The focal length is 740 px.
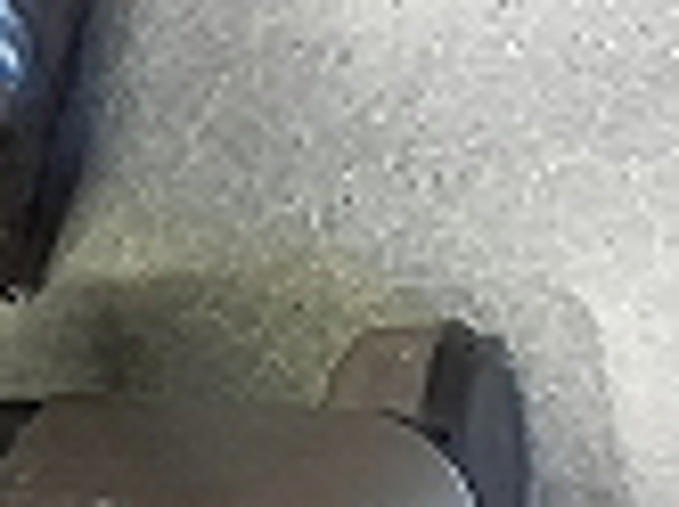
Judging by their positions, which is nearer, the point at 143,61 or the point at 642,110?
the point at 642,110

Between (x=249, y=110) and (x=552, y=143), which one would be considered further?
(x=249, y=110)

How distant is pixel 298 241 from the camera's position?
1.627 feet

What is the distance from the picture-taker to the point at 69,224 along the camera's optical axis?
1.945ft

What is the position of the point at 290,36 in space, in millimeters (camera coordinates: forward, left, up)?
(477, 32, 142)

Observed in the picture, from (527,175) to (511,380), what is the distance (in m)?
0.115

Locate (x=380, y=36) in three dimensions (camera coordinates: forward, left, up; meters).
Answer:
(0.449, -0.024, 0.132)

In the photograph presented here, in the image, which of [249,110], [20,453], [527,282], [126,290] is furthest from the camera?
[126,290]

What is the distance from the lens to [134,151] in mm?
549

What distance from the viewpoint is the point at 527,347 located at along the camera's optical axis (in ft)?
1.424

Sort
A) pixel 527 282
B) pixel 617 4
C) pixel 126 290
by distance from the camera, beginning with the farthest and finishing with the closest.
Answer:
pixel 126 290 → pixel 527 282 → pixel 617 4

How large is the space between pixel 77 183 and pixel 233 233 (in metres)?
0.156

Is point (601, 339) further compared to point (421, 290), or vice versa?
point (421, 290)

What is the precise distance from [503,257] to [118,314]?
312 millimetres

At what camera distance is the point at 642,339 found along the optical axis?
40.6 cm

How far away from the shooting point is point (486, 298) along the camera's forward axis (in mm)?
441

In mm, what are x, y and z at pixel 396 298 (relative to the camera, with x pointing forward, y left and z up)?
(468, -35, -28)

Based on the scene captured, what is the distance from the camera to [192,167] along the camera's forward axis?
52.7 cm

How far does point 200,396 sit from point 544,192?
0.294 meters

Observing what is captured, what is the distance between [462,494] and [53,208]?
44.0 cm

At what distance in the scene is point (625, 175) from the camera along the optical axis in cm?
39.8

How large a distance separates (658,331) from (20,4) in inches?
17.55

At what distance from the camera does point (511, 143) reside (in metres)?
0.423
